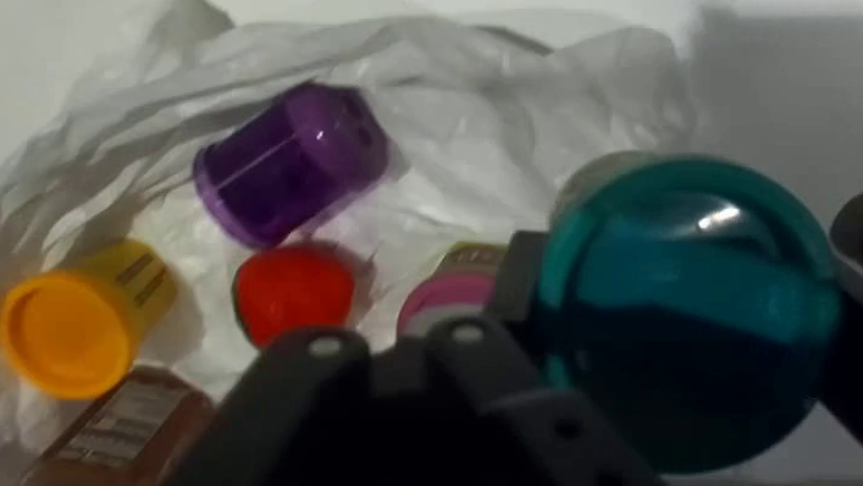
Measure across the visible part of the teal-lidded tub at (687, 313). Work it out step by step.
Physical size ≈ 5.2 cm
Opposite edges: (569, 202), (812, 406)
Size in pixels = sqrt((812 - 569)^2 + (406 - 202)^2) = 317 px
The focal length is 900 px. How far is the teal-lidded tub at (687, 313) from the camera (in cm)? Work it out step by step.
Distance from the camera = focal length * physical size / size in pixels = 900 * 5.2 / 317 = 14.8 cm
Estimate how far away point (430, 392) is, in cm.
11.8
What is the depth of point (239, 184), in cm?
31.9
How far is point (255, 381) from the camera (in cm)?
11.1
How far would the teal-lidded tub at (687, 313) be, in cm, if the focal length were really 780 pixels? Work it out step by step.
Distance from the camera = focal length * physical size / size in pixels = 780 * 5.2 / 317 = 12.8 cm
